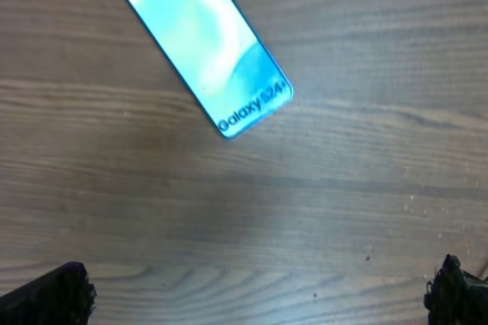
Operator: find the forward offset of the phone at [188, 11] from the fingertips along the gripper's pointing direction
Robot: 25.7 cm more.
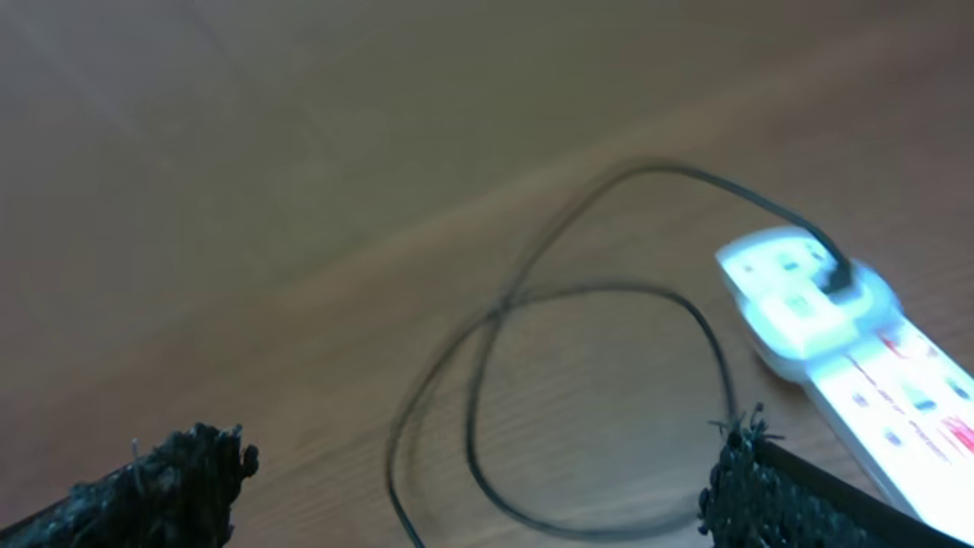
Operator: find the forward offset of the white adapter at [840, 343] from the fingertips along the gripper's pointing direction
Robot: 14.3 cm more.
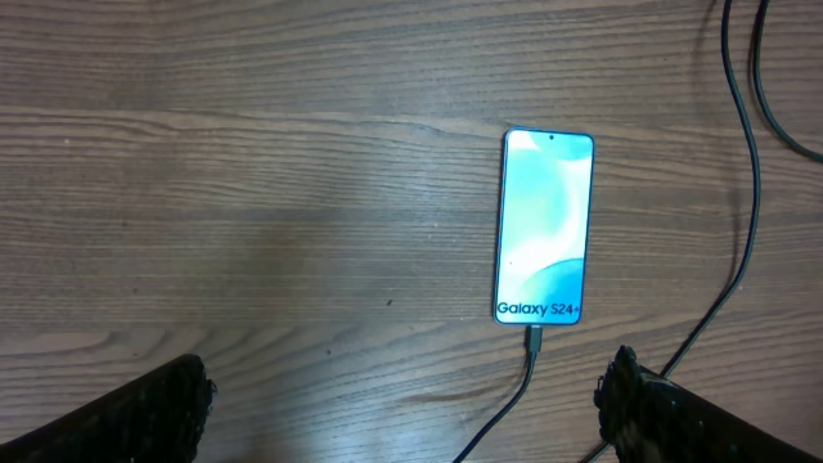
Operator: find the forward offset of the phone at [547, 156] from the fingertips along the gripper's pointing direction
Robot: 25.6 cm more.
